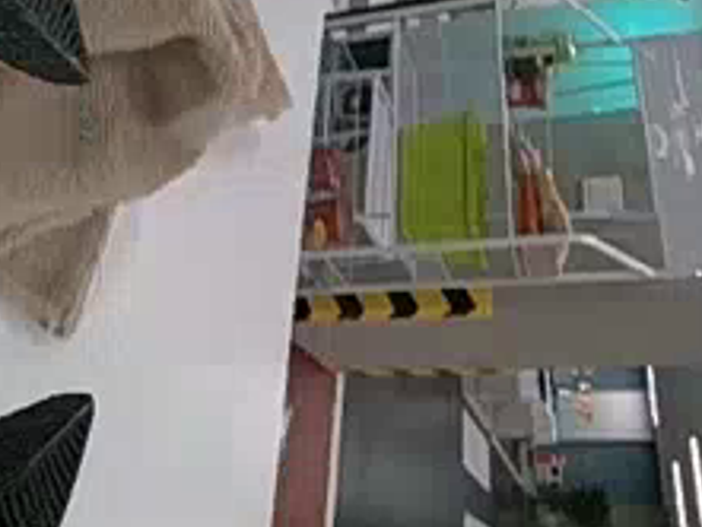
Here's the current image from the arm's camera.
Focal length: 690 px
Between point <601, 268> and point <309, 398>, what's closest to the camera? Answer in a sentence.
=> Point <601, 268> is the nearer one.
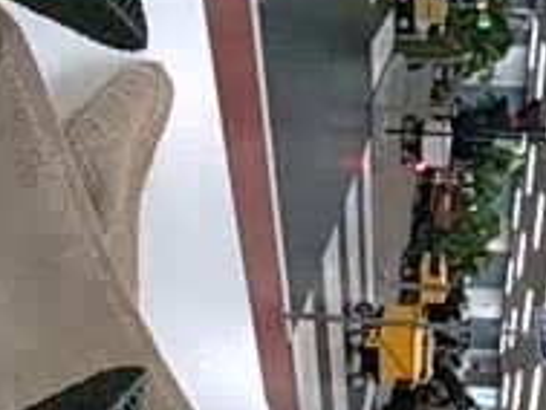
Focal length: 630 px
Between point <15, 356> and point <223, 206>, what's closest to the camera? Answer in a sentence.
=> Point <15, 356> is the nearer one.
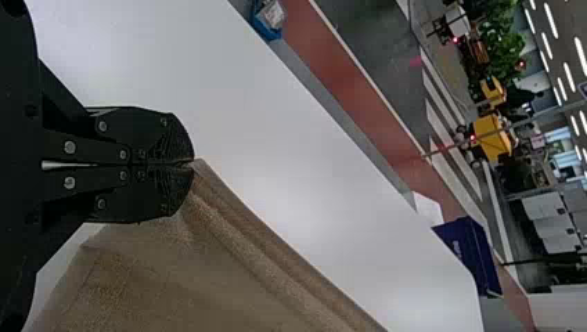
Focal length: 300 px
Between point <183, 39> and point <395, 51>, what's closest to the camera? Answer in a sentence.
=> Point <183, 39> is the nearer one.
